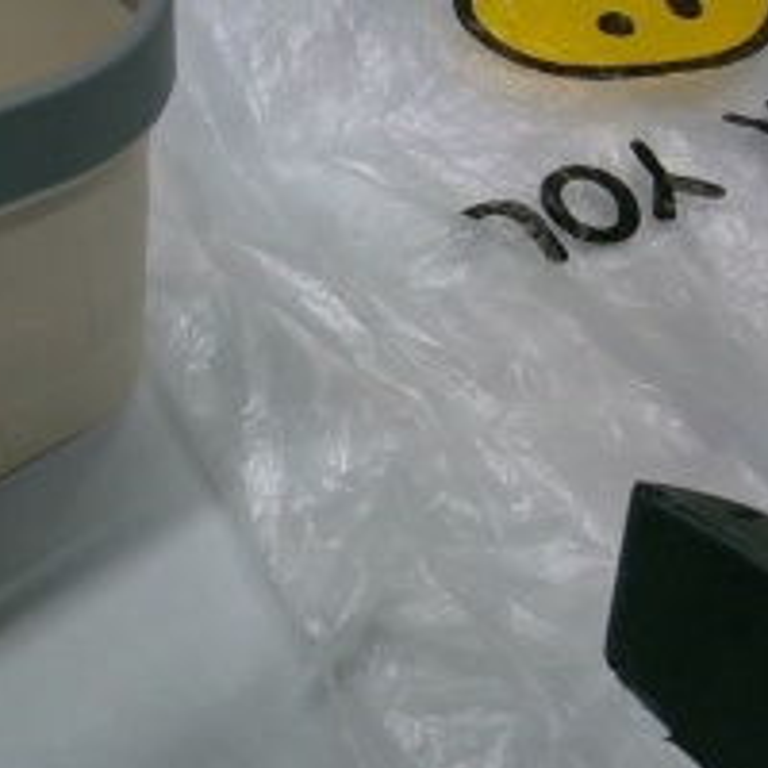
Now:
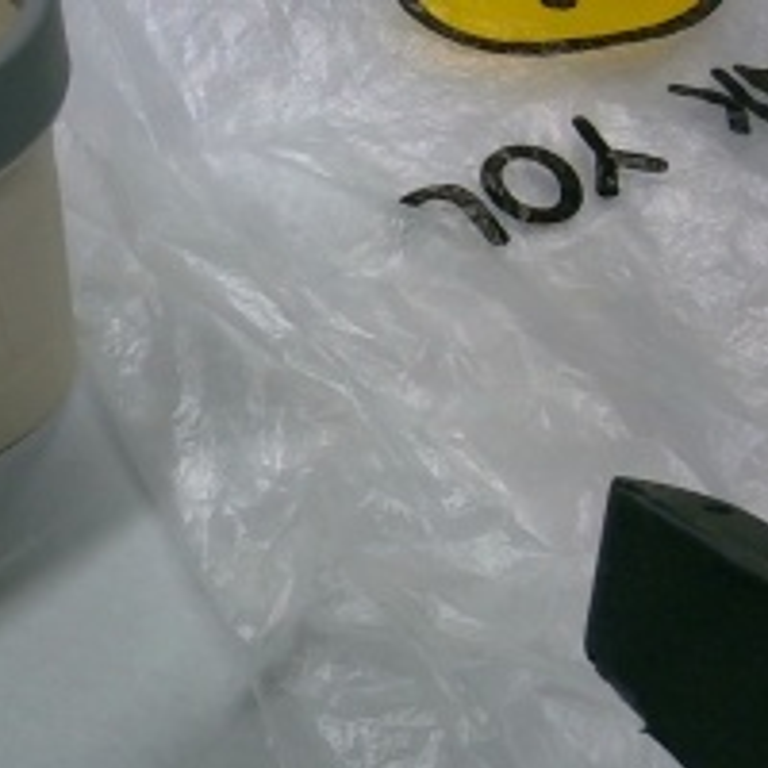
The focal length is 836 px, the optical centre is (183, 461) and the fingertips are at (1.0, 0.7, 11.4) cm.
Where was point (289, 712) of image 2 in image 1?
[359, 708]
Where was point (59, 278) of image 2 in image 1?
[140, 270]
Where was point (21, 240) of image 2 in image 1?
[117, 229]
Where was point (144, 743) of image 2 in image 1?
[210, 732]
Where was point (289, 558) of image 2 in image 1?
[362, 556]
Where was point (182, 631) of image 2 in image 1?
[250, 624]
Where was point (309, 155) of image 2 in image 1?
[371, 166]
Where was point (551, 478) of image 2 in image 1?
[619, 488]
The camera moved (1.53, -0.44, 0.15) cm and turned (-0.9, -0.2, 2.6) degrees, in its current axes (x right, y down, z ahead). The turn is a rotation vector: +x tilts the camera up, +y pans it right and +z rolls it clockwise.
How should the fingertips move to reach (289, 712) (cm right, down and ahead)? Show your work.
Same point in image 1: (359, 708)
Lens distortion: small
Corrected for the turn = (359, 708) rotated by (0.9, 0.2, -2.6) degrees = (372, 686)
Shift in x = 372 - 289 = 83 px
Pixels from centre = 372 - 183 = 189 px
Depth = (focal length * move right - pixels from centre * move ahead) / shift = (836 * 1.53 - 189 * 0.15) / 83 = (1279.08 - 28.35) / 83 = 1250.73 / 83 = 15.1 cm
Right of the camera = (x - centre x) * depth / focal length = (289 - 183) * 15.1 / 836 = 1.9 cm
Down from the camera = (y - centre y) * depth / focal length = (712 - 461) * 15.1 / 836 = 4.5 cm
From the fingertips = (right, down, depth) - fingertips = (1.9, 4.5, 15.1) - (1.0, 0.7, 11.4) = (0.9, 3.8, 3.7) cm
Between the fingers? no
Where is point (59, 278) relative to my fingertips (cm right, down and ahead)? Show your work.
Same point in image 1: (140, 270)
Lens distortion: small
Corrected for the turn = (140, 270) rotated by (0.9, 0.2, -2.6) degrees = (134, 258)
Shift in x = 134 - 59 = 75 px
Pixels from centre = 134 - 183 = -49 px
Depth = (focal length * move right - pixels from centre * move ahead) / shift = (836 * 1.53 - (-49) * 0.15) / 75 = (1279.08 - (-7.35)) / 75 = 1286.43 / 75 = 17.2 cm
Right of the camera = (x - centre x) * depth / focal length = (59 - 183) * 17.2 / 836 = -2.6 cm
Down from the camera = (y - centre y) * depth / focal length = (278 - 461) * 17.2 / 836 = -3.8 cm
From the fingertips = (right, down, depth) - fingertips = (-2.6, -3.8, 17.2) - (1.0, 0.7, 11.4) = (-3.6, -4.5, 5.8) cm
Between the fingers? no
